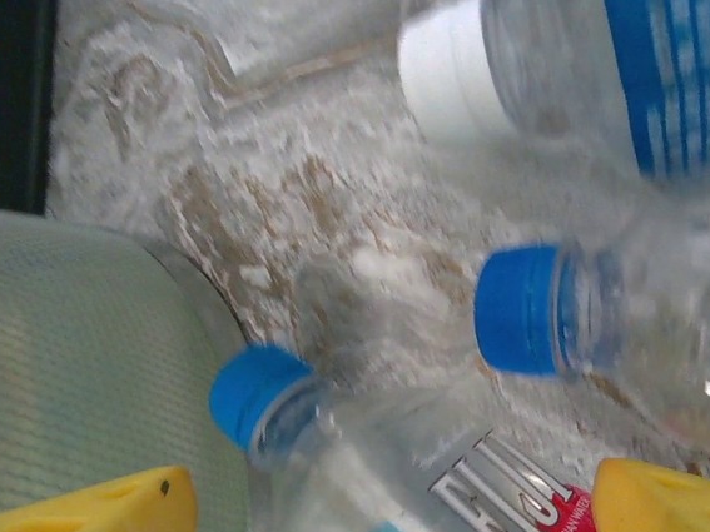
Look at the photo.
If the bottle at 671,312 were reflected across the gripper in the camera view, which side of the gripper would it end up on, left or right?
Left.

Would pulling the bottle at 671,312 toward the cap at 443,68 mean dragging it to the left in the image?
Yes.

